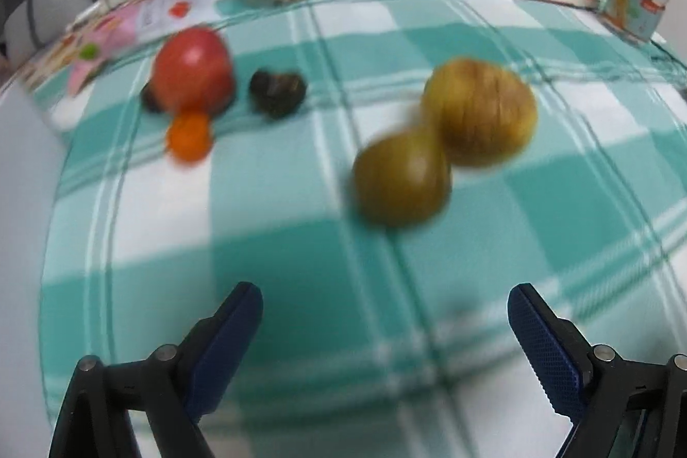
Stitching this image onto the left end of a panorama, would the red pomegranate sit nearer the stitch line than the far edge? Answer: No
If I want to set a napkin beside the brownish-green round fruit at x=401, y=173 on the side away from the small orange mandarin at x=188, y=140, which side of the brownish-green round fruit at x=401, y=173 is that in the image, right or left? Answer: Right
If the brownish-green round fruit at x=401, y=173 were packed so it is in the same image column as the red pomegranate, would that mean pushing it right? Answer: No
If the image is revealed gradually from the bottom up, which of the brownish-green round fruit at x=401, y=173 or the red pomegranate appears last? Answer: The red pomegranate
